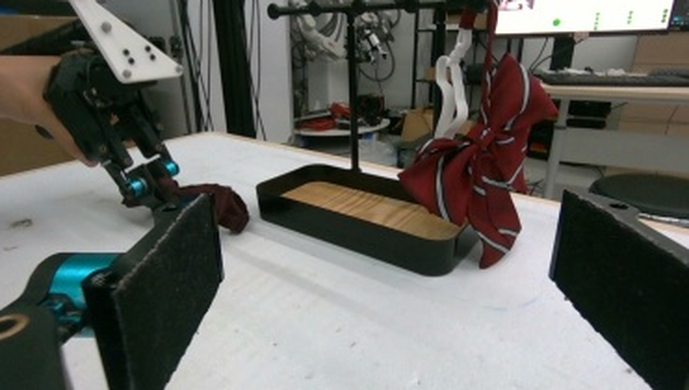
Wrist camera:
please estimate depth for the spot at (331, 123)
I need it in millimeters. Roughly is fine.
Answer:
approx. 3004 millimetres
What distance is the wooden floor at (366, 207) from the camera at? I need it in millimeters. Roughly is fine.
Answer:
approx. 389 millimetres
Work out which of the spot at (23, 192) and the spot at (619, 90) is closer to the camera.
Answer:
the spot at (23, 192)
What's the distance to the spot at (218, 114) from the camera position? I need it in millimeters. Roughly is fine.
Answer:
approx. 1773 millimetres
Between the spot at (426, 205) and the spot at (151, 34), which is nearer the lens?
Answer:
the spot at (426, 205)
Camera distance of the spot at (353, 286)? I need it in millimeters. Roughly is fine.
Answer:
approx. 283 millimetres
